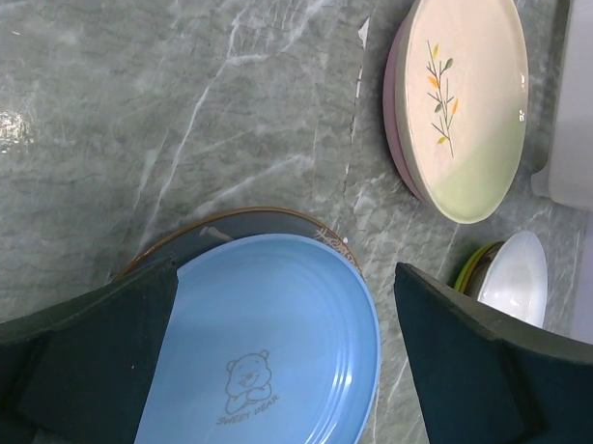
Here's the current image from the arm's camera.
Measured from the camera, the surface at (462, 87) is 30.7 centimetres away.
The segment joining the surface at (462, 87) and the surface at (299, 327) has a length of 23.2 centimetres.
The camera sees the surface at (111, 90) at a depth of 19.2 centimetres.
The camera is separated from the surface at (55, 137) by 17.9 centimetres.
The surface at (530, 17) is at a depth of 45.0 centimetres.
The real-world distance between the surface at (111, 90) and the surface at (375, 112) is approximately 19.6 centimetres.
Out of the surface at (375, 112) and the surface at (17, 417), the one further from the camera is the surface at (375, 112).
